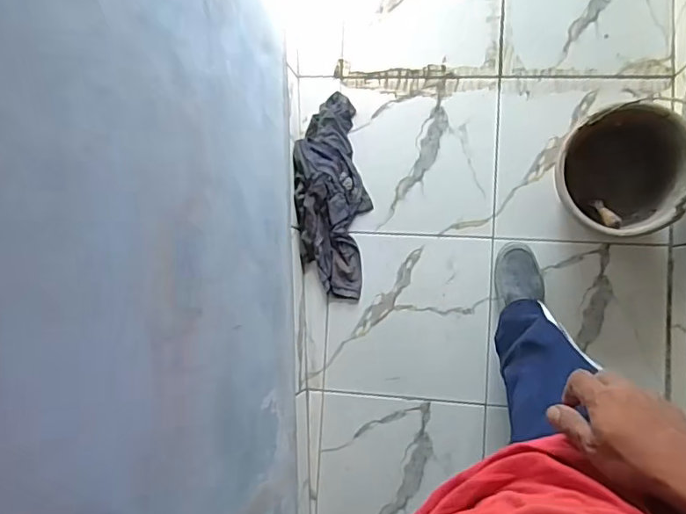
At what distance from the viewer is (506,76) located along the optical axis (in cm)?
132.4

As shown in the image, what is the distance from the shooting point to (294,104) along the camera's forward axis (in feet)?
4.501

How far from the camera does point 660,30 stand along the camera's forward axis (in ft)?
4.186

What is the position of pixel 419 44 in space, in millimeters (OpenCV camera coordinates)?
(196, -540, 1365)

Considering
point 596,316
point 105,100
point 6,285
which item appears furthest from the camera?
point 596,316

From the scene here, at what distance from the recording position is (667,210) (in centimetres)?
107.1

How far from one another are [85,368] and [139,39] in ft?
1.284

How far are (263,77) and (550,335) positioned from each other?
756 millimetres

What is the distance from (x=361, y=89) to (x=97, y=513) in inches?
43.99

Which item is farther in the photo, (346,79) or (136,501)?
(346,79)

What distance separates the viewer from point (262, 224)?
1.078m

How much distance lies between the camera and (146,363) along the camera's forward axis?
2.133 ft

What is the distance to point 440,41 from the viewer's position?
1.352 m

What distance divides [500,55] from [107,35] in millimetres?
1009

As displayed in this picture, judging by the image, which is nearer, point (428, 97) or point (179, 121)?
point (179, 121)

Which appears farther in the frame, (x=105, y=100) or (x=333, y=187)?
(x=333, y=187)

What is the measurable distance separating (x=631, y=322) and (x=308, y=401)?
2.624ft

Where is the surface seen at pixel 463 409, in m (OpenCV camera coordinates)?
(0.295, 0.372, 1.306)

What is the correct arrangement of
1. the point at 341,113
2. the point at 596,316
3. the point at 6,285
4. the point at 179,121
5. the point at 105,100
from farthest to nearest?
the point at 341,113, the point at 596,316, the point at 179,121, the point at 105,100, the point at 6,285

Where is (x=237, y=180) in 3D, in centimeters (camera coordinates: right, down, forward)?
(-18.5, -13.4, 95.8)

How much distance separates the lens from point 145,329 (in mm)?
651

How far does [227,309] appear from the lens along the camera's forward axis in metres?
0.894

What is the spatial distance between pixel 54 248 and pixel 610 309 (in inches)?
45.72
